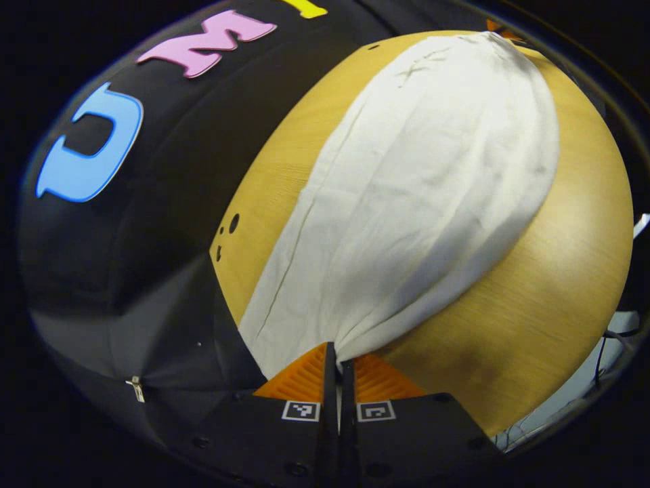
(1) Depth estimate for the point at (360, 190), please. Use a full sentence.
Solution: The camera sees the point at (360, 190) at a depth of 22.7 centimeters.
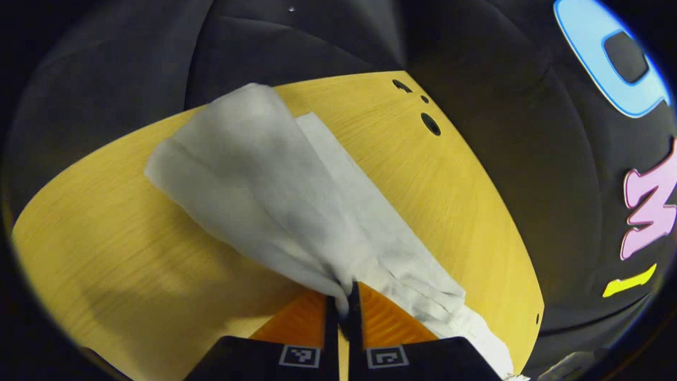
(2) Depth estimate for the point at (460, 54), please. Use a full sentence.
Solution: The camera sees the point at (460, 54) at a depth of 32.9 centimeters.
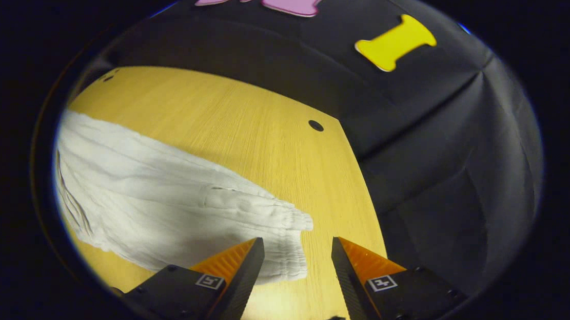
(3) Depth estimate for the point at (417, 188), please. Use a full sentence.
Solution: The camera sees the point at (417, 188) at a depth of 49.8 centimeters.
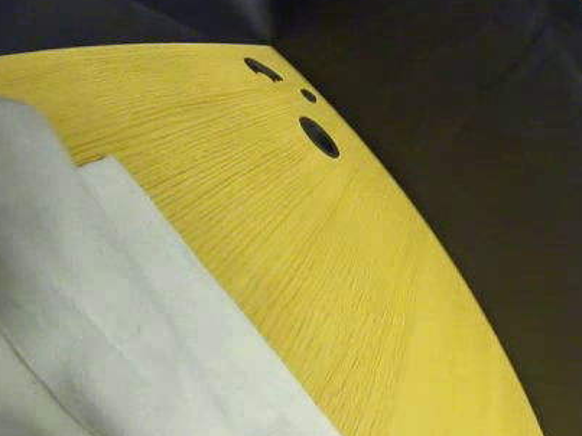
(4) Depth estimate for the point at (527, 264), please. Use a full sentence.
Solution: The camera sees the point at (527, 264) at a depth of 52.1 centimeters.
